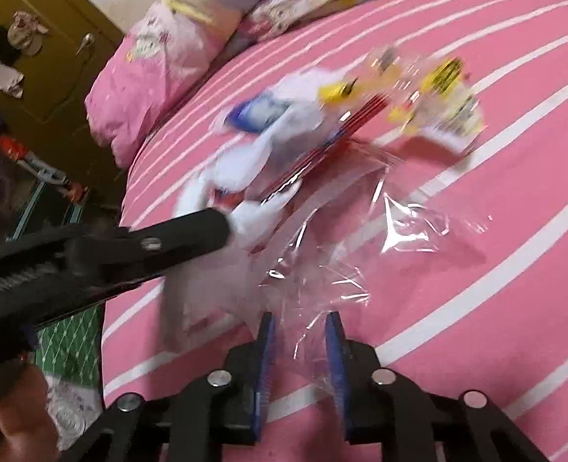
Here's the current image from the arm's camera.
Which object, the surface at (547, 305) or the surface at (361, 216), has more distance to the camera?
surface at (361, 216)
Please report the distance between the lens and the surface at (216, 249). Give it in centimeters.
12.4
How far back from the surface at (254, 414) is the surface at (111, 220) along the optical axis (centimeters)?
163.3
In this picture, how far from the camera is the surface at (445, 262) (centimeters)?
14.0
Estimate the camera's range to the surface at (123, 318). Give it in centimeters.
27.6
